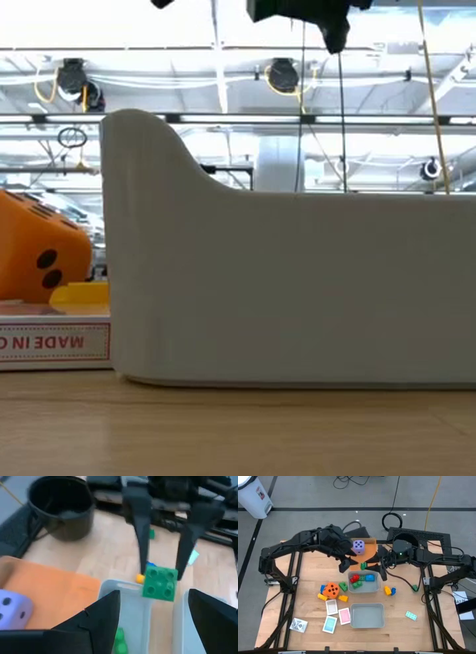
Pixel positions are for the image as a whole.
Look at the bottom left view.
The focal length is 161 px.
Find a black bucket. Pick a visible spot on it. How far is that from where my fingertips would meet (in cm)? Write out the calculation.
Where the fingertips would meet: pixel (153, 594), depth ≈ 11.0 cm
Black bucket: pixel (61, 505), depth ≈ 54.0 cm
Ahead = object depth - fingertip depth = 54.0 - 11.0 = 43.0 cm
Right of the fingertips ≈ -27.4 cm
Down from the fingertips ≈ -22.5 cm
Distance = sqrt(ahead^2 + right^2 + down^2) = sqrt(43.0^2 + (-27.4)^2 + (-22.5)^2) = 55.7 cm
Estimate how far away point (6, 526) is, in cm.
79.2
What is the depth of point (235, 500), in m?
0.155
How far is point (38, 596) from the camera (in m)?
0.420
